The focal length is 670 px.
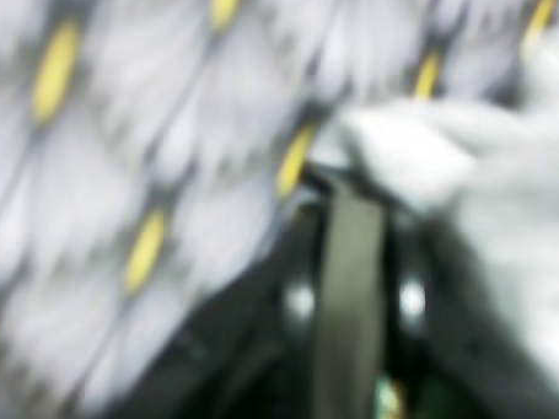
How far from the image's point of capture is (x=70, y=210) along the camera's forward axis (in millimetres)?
92

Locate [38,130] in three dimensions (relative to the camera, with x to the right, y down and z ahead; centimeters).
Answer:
(-3.0, -1.0, 8.9)

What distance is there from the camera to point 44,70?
91mm

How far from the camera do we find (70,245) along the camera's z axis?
92 mm

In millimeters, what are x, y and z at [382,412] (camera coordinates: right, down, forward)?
(16, 31, 99)

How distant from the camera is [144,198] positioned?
9.7cm

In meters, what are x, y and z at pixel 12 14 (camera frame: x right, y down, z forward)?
(-0.032, -0.023, 0.087)

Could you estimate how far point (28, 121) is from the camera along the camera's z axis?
3.50 inches

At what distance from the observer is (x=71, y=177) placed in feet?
0.30

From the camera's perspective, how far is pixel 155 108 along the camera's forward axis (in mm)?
96

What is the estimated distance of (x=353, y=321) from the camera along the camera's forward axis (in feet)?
0.33

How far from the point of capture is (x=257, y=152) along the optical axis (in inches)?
4.01
